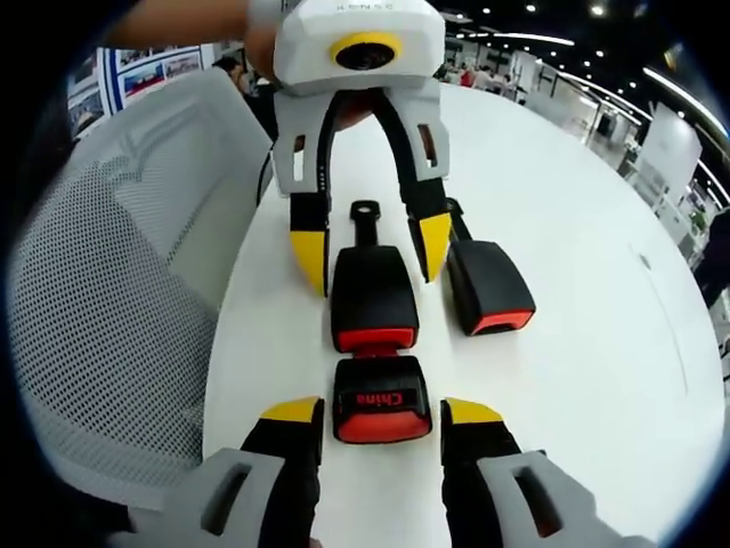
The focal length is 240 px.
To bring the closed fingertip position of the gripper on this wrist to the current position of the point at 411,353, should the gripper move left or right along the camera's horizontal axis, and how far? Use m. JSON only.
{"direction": "right", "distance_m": 0.023}

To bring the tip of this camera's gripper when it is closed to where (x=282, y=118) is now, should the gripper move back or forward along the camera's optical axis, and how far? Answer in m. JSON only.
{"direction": "back", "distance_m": 0.019}

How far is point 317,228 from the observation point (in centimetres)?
14.2

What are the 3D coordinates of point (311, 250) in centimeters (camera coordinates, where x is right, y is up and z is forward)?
(-3.8, 2.1, 14.8)

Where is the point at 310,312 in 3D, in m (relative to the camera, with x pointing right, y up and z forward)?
(-0.047, -0.021, 0.180)

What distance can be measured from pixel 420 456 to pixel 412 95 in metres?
0.220

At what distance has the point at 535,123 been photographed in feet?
2.113

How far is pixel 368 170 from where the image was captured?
0.301 metres

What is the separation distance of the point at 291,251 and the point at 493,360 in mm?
194

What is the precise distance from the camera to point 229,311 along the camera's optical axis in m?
0.177

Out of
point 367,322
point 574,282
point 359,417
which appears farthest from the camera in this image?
point 574,282

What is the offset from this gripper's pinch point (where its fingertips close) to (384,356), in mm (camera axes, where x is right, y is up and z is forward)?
(3, 21, 7)

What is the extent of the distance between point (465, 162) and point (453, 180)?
0.079m

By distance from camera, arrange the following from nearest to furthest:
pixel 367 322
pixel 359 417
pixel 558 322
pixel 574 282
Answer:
pixel 359 417 → pixel 367 322 → pixel 558 322 → pixel 574 282

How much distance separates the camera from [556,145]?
0.512 m

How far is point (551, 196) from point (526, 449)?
373 millimetres

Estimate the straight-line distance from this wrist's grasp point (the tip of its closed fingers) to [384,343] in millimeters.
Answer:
33

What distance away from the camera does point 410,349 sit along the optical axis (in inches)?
6.46

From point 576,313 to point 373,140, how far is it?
15.42 inches

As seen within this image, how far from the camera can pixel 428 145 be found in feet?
0.429

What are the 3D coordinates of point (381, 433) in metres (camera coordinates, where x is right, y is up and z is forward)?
(0.005, -0.076, 0.107)

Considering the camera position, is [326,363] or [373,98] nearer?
[373,98]

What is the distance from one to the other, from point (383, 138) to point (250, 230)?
0.287m

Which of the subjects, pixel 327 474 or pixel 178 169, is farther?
pixel 178 169

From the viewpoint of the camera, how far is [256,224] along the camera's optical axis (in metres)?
0.237

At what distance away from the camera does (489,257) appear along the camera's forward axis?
17.5 cm
